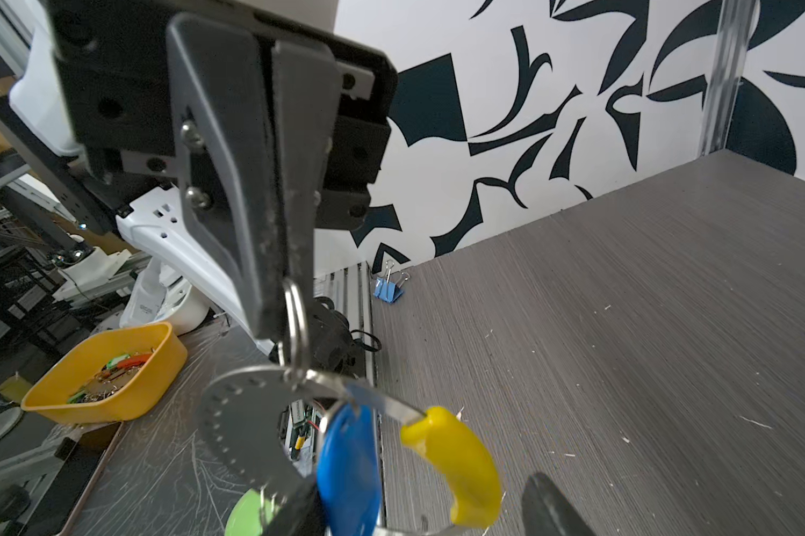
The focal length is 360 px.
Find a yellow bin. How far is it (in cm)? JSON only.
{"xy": [69, 375], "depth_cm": 66.8}
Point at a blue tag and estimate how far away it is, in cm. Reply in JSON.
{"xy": [348, 458], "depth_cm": 8.8}
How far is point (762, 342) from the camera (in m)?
0.396
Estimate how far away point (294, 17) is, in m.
0.123
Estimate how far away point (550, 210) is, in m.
0.764
